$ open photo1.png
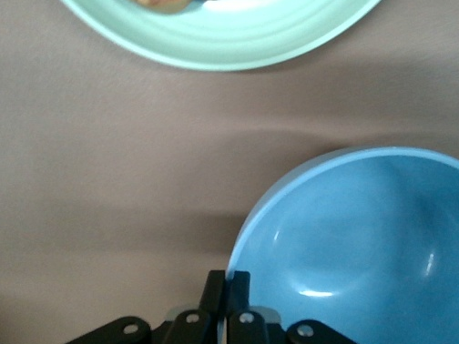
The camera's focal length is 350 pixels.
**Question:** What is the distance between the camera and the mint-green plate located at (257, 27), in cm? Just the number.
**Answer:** 17.8

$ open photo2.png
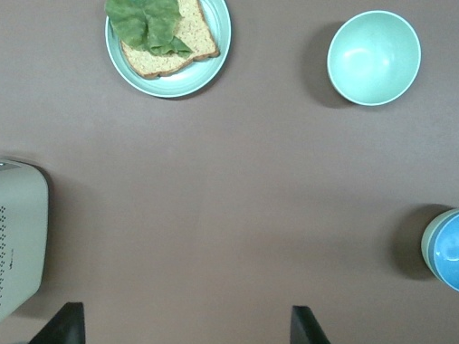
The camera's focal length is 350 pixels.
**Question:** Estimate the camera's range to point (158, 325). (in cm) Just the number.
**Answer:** 62.9

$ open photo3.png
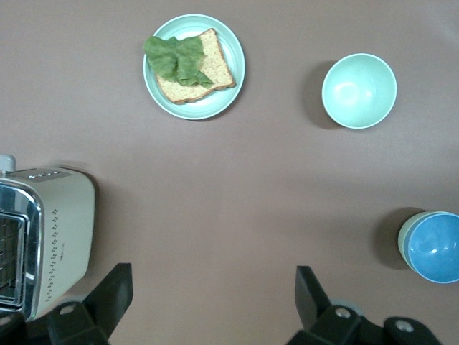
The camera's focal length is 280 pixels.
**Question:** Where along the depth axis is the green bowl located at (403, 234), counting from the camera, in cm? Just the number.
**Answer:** 54.4

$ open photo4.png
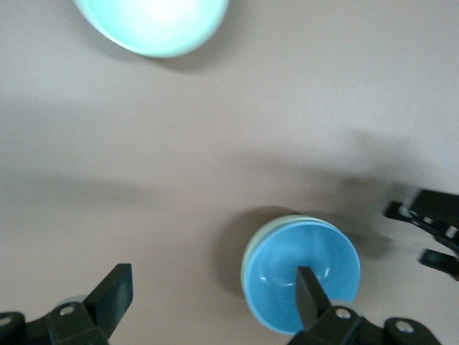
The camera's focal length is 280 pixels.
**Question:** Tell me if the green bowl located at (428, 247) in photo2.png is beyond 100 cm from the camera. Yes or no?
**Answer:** No.

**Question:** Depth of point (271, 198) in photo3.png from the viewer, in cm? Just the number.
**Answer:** 59.0

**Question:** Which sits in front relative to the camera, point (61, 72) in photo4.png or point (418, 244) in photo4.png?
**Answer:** point (61, 72) in photo4.png

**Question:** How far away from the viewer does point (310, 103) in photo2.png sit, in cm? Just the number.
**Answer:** 59.4

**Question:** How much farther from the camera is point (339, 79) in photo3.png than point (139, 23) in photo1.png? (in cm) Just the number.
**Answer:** 36.2

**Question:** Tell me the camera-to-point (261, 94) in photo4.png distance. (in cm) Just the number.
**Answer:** 32.6

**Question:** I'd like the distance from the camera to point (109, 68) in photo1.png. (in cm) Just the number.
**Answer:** 20.1

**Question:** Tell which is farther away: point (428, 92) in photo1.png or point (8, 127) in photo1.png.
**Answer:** point (8, 127) in photo1.png

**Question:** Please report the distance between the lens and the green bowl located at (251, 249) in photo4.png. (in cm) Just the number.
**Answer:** 31.9

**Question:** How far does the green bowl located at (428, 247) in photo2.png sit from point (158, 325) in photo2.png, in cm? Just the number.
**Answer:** 48.2

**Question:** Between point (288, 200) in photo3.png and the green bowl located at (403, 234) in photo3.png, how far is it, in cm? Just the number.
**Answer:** 23.5

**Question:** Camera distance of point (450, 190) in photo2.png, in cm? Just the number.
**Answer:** 60.9

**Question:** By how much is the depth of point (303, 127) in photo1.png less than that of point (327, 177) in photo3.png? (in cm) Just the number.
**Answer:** 38.1

